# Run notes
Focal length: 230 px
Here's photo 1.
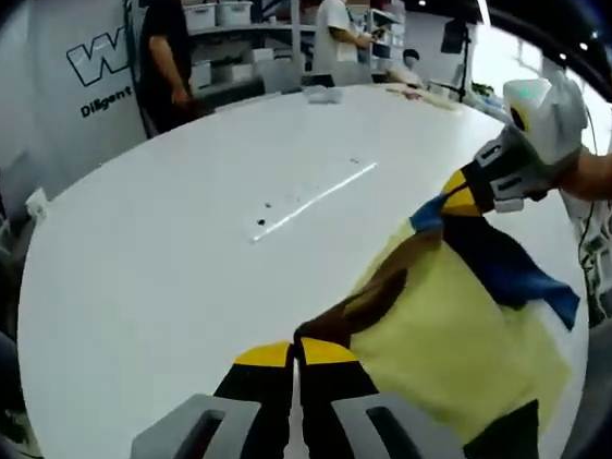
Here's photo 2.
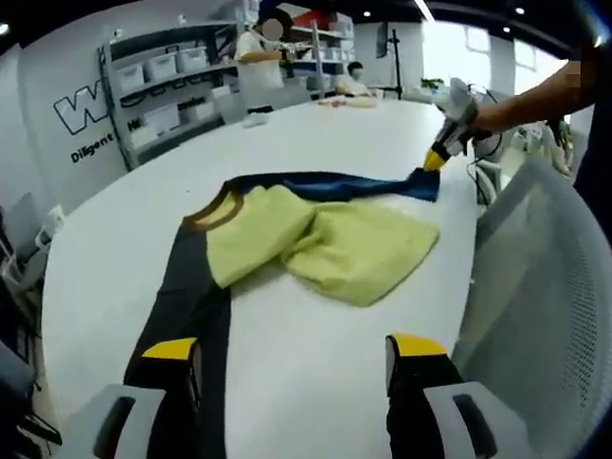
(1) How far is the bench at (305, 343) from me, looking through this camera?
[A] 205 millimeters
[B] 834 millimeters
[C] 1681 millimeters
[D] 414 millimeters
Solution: A
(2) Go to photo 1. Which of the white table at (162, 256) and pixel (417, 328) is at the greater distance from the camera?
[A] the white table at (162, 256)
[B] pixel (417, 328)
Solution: A
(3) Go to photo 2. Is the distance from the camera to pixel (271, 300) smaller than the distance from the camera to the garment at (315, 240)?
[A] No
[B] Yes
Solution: B
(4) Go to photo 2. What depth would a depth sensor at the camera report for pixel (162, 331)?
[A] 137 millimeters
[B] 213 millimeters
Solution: B
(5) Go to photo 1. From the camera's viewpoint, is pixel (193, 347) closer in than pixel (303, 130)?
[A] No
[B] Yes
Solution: B
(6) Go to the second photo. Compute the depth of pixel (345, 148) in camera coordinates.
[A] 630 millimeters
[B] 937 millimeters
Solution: A
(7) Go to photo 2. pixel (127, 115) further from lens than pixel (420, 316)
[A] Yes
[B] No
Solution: A
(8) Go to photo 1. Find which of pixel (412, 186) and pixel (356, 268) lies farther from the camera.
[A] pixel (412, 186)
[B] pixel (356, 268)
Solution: A
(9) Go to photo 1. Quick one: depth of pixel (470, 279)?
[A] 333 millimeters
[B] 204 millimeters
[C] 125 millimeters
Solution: B
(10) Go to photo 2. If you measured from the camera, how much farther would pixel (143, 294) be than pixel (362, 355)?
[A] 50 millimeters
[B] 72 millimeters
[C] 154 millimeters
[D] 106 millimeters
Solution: B
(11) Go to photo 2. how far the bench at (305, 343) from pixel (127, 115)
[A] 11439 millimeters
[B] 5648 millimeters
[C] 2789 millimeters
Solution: C
